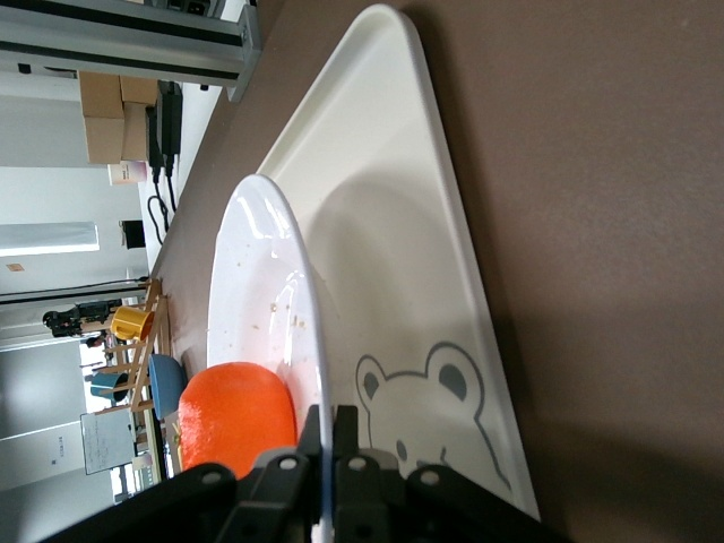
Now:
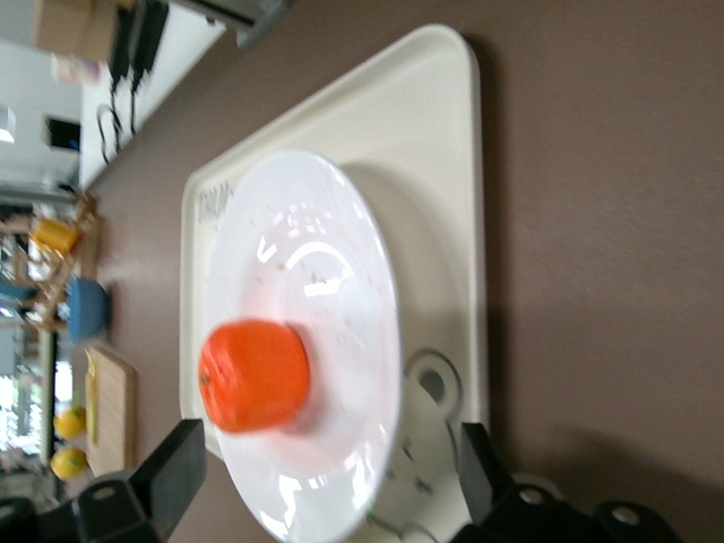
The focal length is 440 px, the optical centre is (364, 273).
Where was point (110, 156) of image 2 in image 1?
[163, 238]
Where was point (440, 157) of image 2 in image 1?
[407, 138]
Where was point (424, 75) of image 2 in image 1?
[375, 62]
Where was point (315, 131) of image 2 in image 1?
[301, 155]
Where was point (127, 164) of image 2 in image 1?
[175, 241]
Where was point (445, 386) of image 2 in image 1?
[465, 383]
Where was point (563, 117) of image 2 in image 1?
[509, 48]
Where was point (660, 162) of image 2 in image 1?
[621, 55]
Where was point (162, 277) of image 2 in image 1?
hidden
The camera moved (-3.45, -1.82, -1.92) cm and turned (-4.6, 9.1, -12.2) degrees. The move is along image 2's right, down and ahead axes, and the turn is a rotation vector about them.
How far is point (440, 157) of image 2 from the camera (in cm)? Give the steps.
Match in image 1: (407, 138)
Lens distortion: small
Corrected for the turn = (407, 138) rotated by (4.6, -9.1, 12.2) degrees = (370, 105)
Parallax in x = 370 - 440 = -70 px
Pixels from centre = 370 - 364 = 6 px
Depth = (focal length × move right - pixels from centre × move ahead) / parallax = (440 × (-3.45) - 6 × (-1.92)) / (-70) = (-1518 - (-11.52)) / (-70) = -1506.48 / (-70) = 21.5 cm
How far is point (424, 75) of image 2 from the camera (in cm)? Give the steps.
Match in image 1: (375, 62)
Lens distortion: small
Corrected for the turn = (375, 62) rotated by (4.6, -9.1, 12.2) degrees = (355, 17)
Parallax in x = 355 - 424 = -69 px
Pixels from centre = 355 - 364 = -9 px
Depth = (focal length × move right - pixels from centre × move ahead) / parallax = (440 × (-3.45) - (-9) × (-1.92)) / (-69) = (-1518 - 17.28) / (-69) = -1535.28 / (-69) = 22.3 cm
